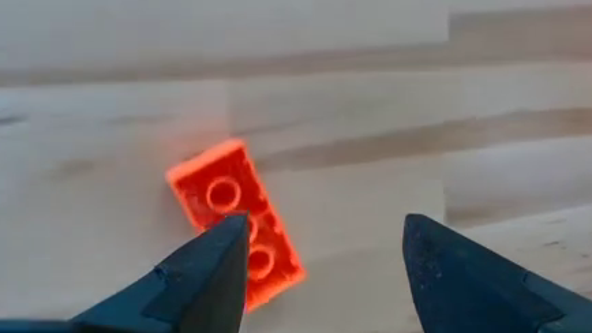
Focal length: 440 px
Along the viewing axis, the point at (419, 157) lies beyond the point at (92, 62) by 0.057 m.
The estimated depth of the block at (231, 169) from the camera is 0.175 m.
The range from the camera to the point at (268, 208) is 0.181 m.
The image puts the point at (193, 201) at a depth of 0.173 m.
